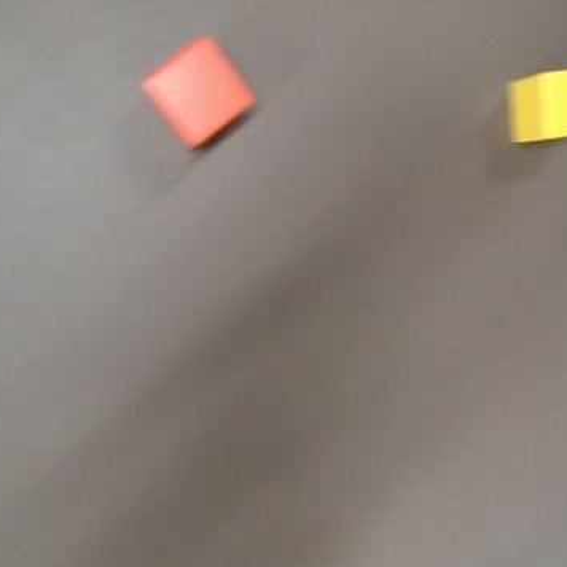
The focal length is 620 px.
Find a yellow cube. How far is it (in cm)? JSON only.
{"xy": [551, 105], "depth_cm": 49.5}
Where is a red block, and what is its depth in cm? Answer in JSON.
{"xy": [196, 89], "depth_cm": 40.4}
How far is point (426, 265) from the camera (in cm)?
53.3
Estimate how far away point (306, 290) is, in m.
0.505
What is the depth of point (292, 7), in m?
0.450
